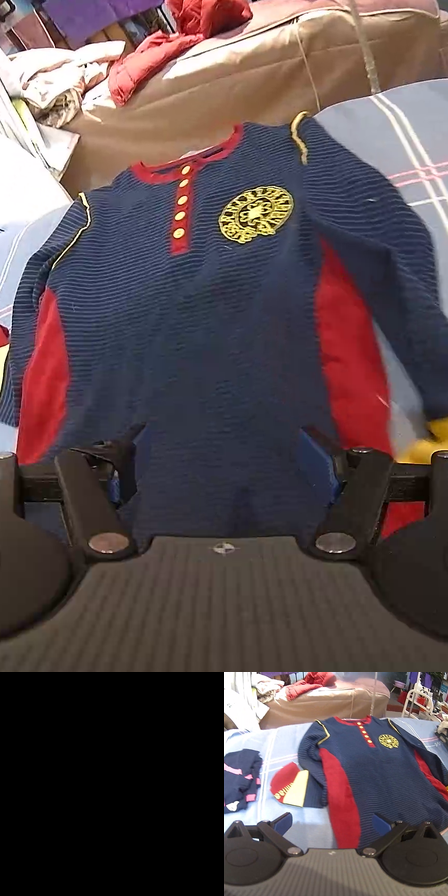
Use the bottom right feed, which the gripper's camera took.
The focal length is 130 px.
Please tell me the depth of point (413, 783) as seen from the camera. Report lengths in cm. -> around 32.7 centimetres
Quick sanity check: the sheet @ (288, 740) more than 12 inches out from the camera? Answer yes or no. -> yes
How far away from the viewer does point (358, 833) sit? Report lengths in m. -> around 0.249 metres
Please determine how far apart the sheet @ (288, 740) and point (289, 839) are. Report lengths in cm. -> around 32.7 centimetres
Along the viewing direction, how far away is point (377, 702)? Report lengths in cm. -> around 104.2 centimetres
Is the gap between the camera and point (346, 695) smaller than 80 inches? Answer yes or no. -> yes
